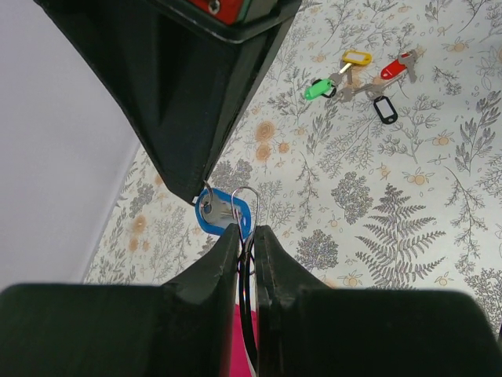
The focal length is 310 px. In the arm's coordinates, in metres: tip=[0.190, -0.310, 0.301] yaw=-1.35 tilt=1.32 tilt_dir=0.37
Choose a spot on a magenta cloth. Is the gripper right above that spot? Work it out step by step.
Magenta cloth: pixel (241, 364)
Where the gripper would land: (362, 285)
Error right in the picture ≈ -0.169 m
Error up in the picture ≈ -0.096 m
Picture right, in the arm's axes = (cos(yaw), sin(yaw)) = (cos(-1.35), sin(-1.35)) = (0.219, -0.976)
Picture up, in the arm's axes = (-sin(yaw), cos(yaw)) = (0.976, 0.219)
Move = error right · picture right + error up · picture up = -0.169 · (0.219, -0.976) + (-0.096) · (0.976, 0.219) = (-0.131, 0.144) m
New position = tip + move = (0.190, -0.310) + (-0.131, 0.144) = (0.059, -0.166) m
Distance to move = √((-0.131)² + 0.144²) = 0.195 m
Lined up (within 0.02 m)? 0.195 ≥ 0.02, so no
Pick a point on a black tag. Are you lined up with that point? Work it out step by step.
Black tag: pixel (384, 107)
Where the gripper would land: (362, 285)
Error right in the picture ≈ 0.065 m
Error up in the picture ≈ 0.240 m
Picture right, in the arm's axes = (cos(yaw), sin(yaw)) = (cos(-1.35), sin(-1.35)) = (0.219, -0.976)
Picture up, in the arm's axes = (-sin(yaw), cos(yaw)) = (0.976, 0.219)
Move = error right · picture right + error up · picture up = 0.065 · (0.219, -0.976) + 0.240 · (0.976, 0.219) = (0.248, -0.011) m
New position = tip + move = (0.190, -0.310) + (0.248, -0.011) = (0.438, -0.321) m
Distance to move = √(0.248² + (-0.011)²) = 0.248 m
Lined up (within 0.02 m)? 0.248 ≥ 0.02, so no
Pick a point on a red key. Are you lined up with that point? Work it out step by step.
Red key: pixel (394, 68)
Where the gripper would land: (362, 285)
Error right in the picture ≈ 0.089 m
Error up in the picture ≈ 0.301 m
Picture right, in the arm's axes = (cos(yaw), sin(yaw)) = (cos(-1.35), sin(-1.35)) = (0.219, -0.976)
Picture up, in the arm's axes = (-sin(yaw), cos(yaw)) = (0.976, 0.219)
Move = error right · picture right + error up · picture up = 0.089 · (0.219, -0.976) + 0.301 · (0.976, 0.219) = (0.313, -0.021) m
New position = tip + move = (0.190, -0.310) + (0.313, -0.021) = (0.503, -0.331) m
Distance to move = √(0.313² + (-0.021)²) = 0.314 m
Lined up (within 0.02 m)? 0.314 ≥ 0.02, so no
